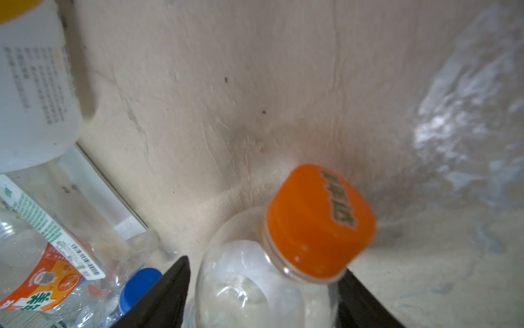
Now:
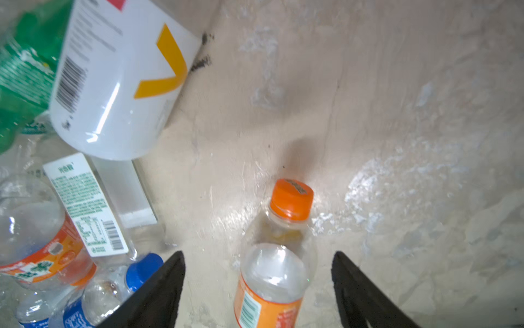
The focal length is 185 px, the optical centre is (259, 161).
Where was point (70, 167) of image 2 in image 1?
[9, 191]
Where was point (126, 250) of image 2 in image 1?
[103, 275]
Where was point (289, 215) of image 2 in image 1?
moved
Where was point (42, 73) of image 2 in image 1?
out of view
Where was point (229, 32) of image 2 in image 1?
out of view
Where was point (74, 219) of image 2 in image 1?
[53, 244]
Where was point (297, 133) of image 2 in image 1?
[268, 25]
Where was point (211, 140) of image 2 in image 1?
[147, 104]
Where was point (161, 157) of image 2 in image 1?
[113, 150]
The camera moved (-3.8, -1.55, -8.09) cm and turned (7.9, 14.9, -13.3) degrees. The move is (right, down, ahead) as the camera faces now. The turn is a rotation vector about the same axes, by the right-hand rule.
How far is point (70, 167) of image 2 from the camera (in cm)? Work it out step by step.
Match in image 1: (9, 191)
Lens distortion: small
Corrected for the turn = (9, 191) rotated by (-7.9, -14.9, 13.3) degrees = (-219, 140)
Shift in x = -219 - 70 = -289 px
Pixels from centre = -219 - 259 = -478 px
Depth = (focal length * move right - pixels from centre * move ahead) / shift = (185 * (-3.8) - (-478) * (-8.09)) / (-289) = (-703 - 3867.02) / (-289) = -4570.02 / (-289) = 15.8 cm
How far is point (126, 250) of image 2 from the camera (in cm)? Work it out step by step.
Match in image 1: (103, 275)
Lens distortion: small, but non-square pixels can throw off triangulation
Depth ~ 17.1 cm
